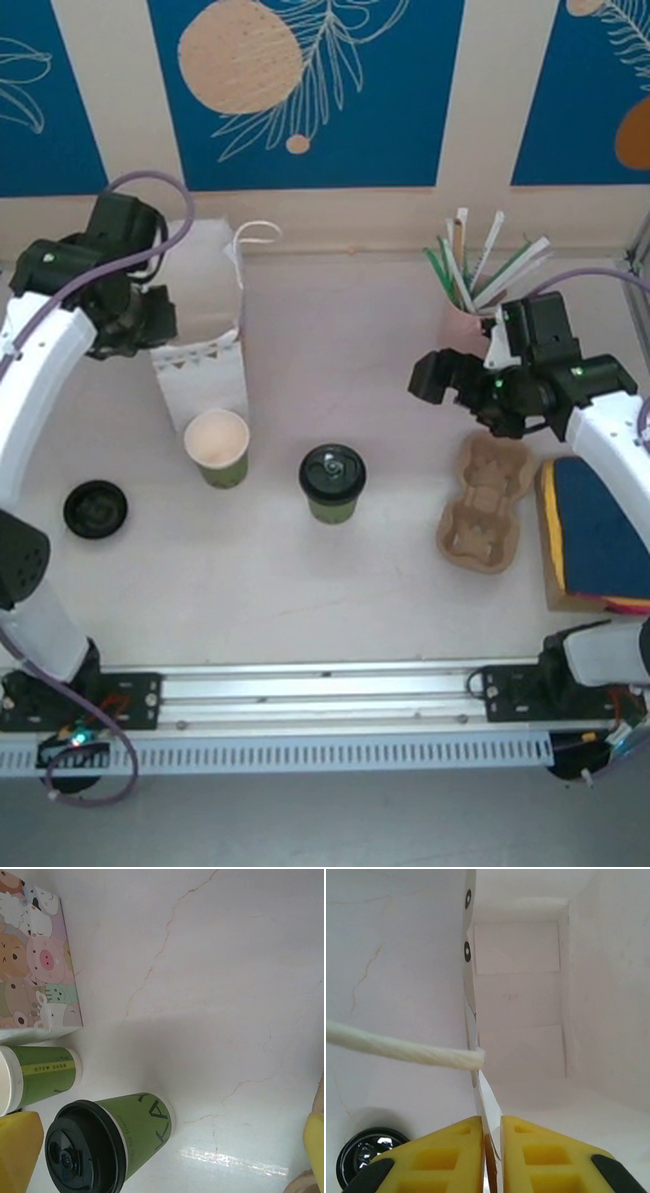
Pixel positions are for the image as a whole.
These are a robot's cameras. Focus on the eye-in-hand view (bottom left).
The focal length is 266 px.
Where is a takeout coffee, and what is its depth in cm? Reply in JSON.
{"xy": [108, 1140], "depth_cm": 21.0}
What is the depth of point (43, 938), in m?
0.36
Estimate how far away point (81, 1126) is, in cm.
21.2
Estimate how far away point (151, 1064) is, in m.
0.32
